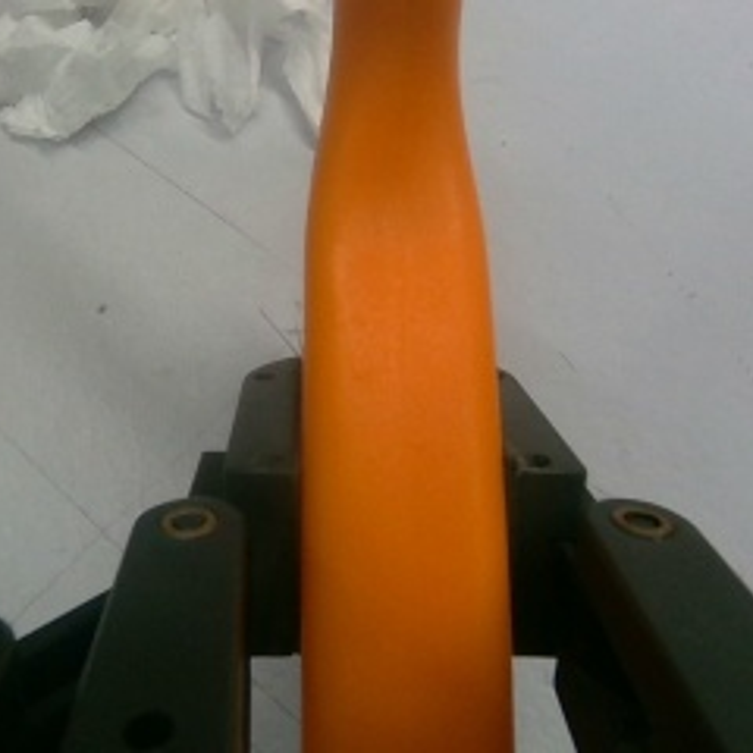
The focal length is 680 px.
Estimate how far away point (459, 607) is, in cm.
7.0
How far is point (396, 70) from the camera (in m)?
0.089
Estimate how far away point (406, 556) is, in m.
0.072
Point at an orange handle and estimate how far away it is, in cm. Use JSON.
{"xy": [403, 641], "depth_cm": 7.0}
